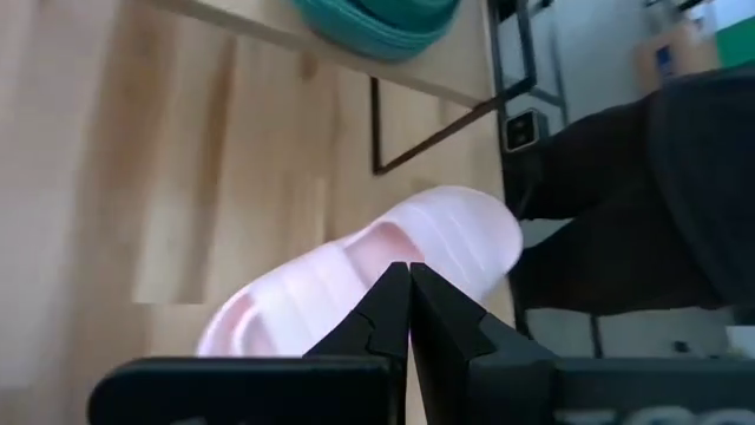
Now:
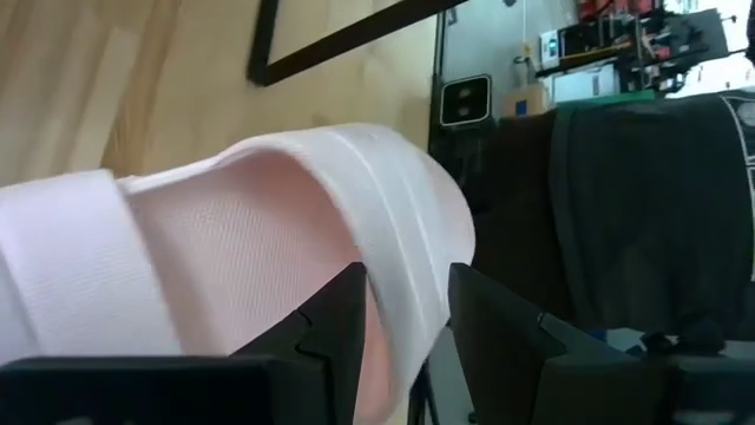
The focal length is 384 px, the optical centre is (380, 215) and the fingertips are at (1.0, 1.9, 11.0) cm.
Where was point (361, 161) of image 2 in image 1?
[425, 217]
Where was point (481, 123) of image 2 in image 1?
[536, 144]
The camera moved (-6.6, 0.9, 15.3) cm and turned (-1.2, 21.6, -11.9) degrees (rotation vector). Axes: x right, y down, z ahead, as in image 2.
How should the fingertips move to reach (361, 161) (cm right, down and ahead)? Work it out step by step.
Match in image 1: (425, 217)
Lens distortion: small
With the camera's turn undone = (425, 217) rotated by (1.2, -21.6, 11.9) degrees = (278, 203)
Parallax in x = 278 - 361 = -83 px
Pixels from centre = 278 - 380 = -102 px
Depth = (focal length * move right - pixels from centre * move ahead) / parallax = (384 * (-6.6) - (-102) * 15.3) / (-83) = (-2534.4 - (-1560.6)) / (-83) = -973.8 / (-83) = 11.7 cm
Right of the camera = (x - centre x) * depth / focal length = (361 - 380) * 11.7 / 384 = -0.6 cm
Down from the camera = (y - centre y) * depth / focal length = (161 - 215) * 11.7 / 384 = -1.6 cm
Offset = (right, down, depth) - fingertips = (-0.6, -1.6, 11.7) - (1.0, 1.9, 11.0) = (-1.6, -3.5, 0.7) cm
Between the fingers? no
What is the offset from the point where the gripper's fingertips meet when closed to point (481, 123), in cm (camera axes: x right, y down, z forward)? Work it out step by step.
Match in image 1: (536, 144)
Lens distortion: small
With the camera's turn undone = (536, 144) rotated by (1.2, -21.6, 11.9) degrees = (396, 158)
Parallax in x = 396 - 481 = -85 px
Pixels from centre = 396 - 380 = 16 px
Depth = (focal length * move right - pixels from centre * move ahead) / parallax = (384 * (-6.6) - 16 * 15.3) / (-85) = (-2534.4 - 244.8) / (-85) = -2779.2 / (-85) = 32.7 cm
Right of the camera = (x - centre x) * depth / focal length = (481 - 380) * 32.7 / 384 = 8.6 cm
Down from the camera = (y - centre y) * depth / focal length = (123 - 215) * 32.7 / 384 = -7.8 cm
Offset = (right, down, depth) - fingertips = (8.6, -7.8, 32.7) - (1.0, 1.9, 11.0) = (7.6, -9.7, 21.7) cm
Between the fingers? no
